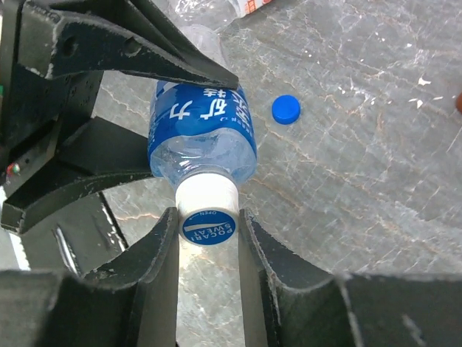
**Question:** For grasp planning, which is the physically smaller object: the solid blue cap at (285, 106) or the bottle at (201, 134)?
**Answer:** The solid blue cap.

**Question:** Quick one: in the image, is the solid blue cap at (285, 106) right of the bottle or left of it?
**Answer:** Right.

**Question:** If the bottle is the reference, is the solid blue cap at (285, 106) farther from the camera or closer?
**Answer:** Farther.

